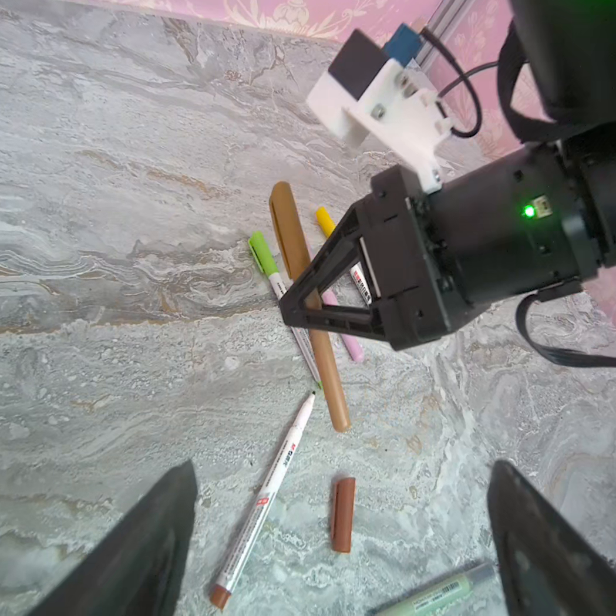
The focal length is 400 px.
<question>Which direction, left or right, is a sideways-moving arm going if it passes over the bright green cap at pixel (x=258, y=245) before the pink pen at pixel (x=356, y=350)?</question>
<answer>right</answer>
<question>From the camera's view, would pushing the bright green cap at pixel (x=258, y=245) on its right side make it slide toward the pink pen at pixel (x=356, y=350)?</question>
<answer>no</answer>
